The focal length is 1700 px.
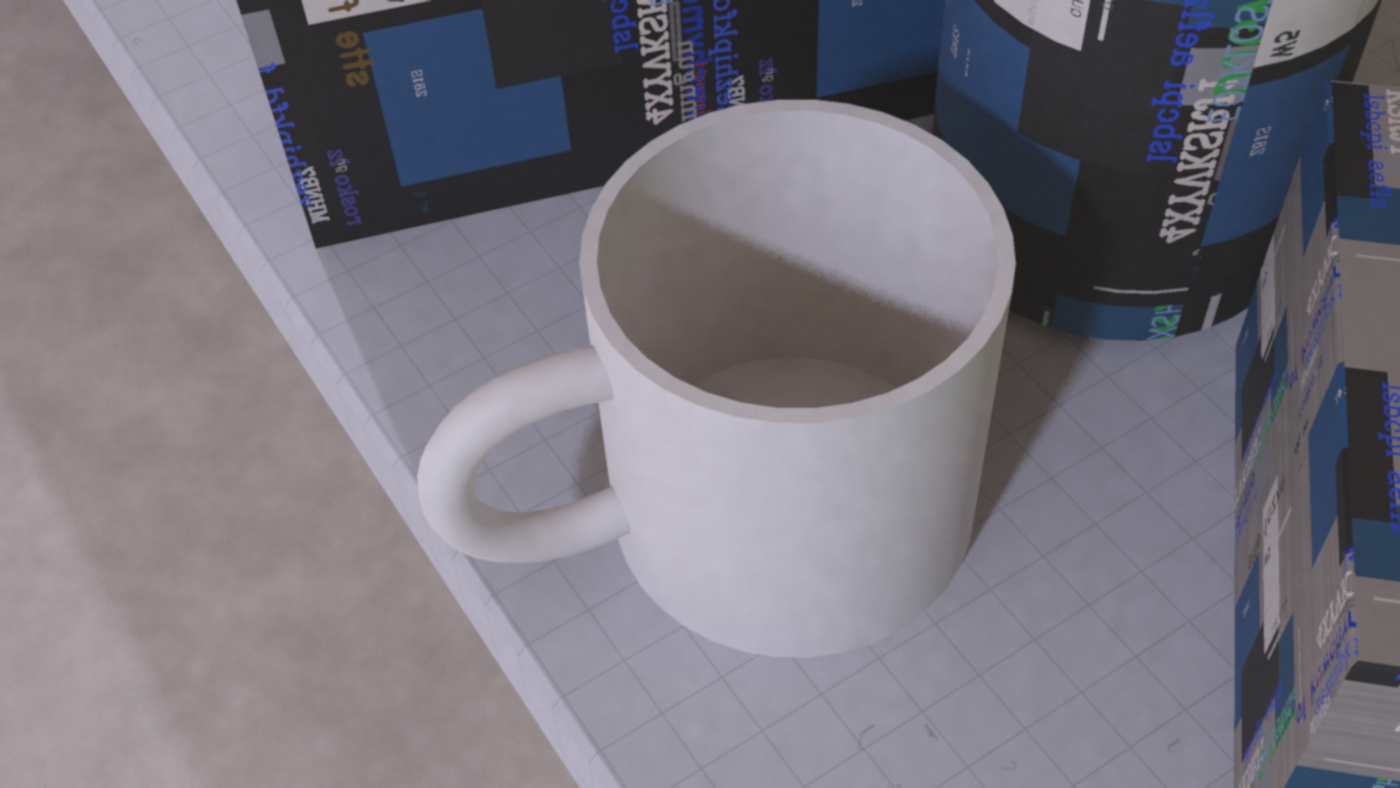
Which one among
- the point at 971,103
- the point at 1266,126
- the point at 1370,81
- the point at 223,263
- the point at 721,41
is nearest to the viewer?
the point at 1266,126

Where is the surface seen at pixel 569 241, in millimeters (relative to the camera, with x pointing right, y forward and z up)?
(-31, 405, 36)

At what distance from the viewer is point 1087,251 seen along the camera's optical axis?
1.158ft

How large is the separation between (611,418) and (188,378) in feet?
3.220

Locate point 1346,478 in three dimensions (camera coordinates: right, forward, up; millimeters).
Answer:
(99, 261, -13)

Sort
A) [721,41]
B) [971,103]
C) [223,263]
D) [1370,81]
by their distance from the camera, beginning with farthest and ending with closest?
[223,263] > [1370,81] > [721,41] > [971,103]

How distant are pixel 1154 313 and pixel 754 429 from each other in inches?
5.04

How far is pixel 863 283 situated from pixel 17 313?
3.497 feet

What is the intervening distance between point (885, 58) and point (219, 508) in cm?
84.9

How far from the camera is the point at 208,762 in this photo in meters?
1.039

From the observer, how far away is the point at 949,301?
1.088 feet

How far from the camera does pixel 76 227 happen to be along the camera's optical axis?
1319 millimetres

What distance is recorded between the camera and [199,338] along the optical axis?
1245 millimetres

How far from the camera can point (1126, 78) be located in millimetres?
315

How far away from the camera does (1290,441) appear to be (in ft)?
0.998

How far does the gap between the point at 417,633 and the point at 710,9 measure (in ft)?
2.525

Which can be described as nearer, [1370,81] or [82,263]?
[1370,81]

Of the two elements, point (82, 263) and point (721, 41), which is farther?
point (82, 263)

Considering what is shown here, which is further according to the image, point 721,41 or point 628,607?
point 721,41

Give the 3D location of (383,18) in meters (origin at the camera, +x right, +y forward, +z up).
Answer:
(-0.067, 0.359, 0.079)

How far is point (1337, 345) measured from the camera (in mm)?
277

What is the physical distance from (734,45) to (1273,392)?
0.145 m

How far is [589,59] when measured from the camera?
1.254ft
